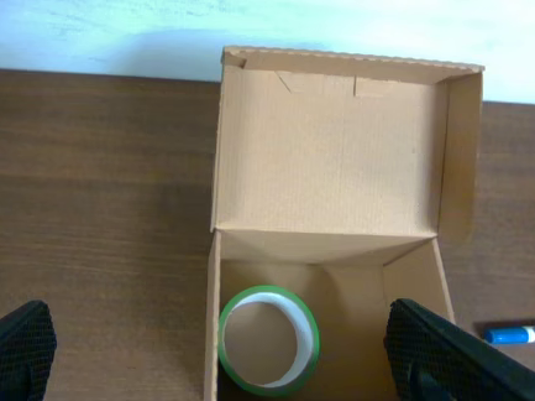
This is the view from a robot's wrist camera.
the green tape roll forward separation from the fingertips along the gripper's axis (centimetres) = 21
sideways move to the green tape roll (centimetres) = right by 4
